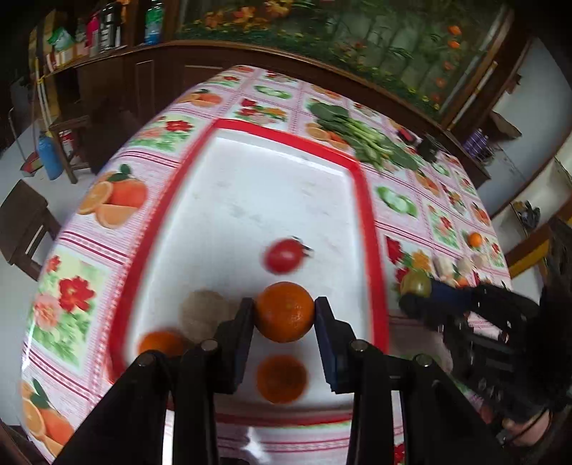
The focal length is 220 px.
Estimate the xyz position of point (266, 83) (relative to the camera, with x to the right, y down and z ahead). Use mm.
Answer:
(-38, -382, 410)

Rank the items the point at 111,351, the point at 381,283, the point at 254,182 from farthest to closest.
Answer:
the point at 254,182 > the point at 381,283 > the point at 111,351

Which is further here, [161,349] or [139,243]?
[139,243]

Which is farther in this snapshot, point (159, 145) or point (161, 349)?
point (159, 145)

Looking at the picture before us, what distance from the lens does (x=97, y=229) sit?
0.490ft

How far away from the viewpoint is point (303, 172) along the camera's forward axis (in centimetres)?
26.9

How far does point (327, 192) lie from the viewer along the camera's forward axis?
0.862 feet

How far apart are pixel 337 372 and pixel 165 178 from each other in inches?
9.08

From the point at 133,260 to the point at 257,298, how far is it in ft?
0.316

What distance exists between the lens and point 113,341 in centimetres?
10.4

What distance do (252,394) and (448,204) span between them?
1.658 ft

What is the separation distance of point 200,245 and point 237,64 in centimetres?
117.7

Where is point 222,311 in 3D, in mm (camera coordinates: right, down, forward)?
(-39, 42, 133)

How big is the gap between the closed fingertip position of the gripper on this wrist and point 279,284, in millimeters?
20

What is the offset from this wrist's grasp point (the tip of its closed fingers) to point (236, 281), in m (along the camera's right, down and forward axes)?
(-0.038, -0.006, 0.044)

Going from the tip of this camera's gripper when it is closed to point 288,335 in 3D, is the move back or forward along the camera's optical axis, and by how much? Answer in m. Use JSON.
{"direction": "back", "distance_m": 0.025}

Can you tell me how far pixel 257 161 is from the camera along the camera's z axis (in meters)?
0.256

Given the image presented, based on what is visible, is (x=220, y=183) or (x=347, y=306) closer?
(x=347, y=306)

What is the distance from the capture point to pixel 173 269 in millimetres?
163

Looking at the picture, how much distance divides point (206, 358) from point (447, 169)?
716mm

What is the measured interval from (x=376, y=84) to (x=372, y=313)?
1.320 meters

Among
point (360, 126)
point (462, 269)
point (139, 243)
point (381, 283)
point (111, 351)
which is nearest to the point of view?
point (111, 351)

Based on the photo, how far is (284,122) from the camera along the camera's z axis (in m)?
0.329

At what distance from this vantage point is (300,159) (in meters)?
0.280

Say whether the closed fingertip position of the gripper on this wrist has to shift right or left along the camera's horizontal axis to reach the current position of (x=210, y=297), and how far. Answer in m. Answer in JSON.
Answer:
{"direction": "left", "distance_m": 0.047}

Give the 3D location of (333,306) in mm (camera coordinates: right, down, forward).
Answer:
(45, 54, 189)

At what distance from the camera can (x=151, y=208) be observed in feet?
0.599
